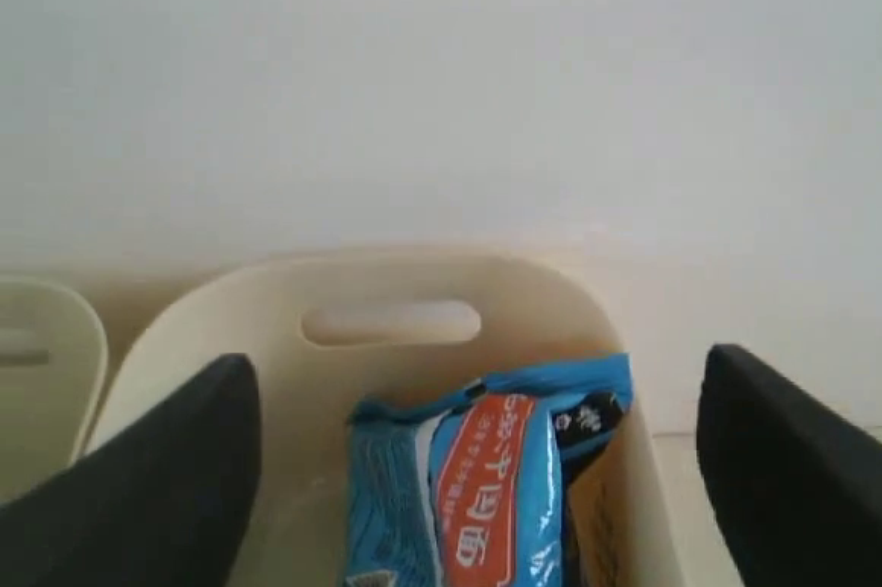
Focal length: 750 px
What would it take, sideways and vertically, for the arm to point at the blue bag seen at column 487, row 490?
A. 0.00 m to the right; 0.10 m down
B. 0.00 m to the right; 0.10 m up
A.
0.13 m forward along the gripper axis — would that still leave it short of the blue bag seen at column 487, row 490?
A. Yes
B. No
B.
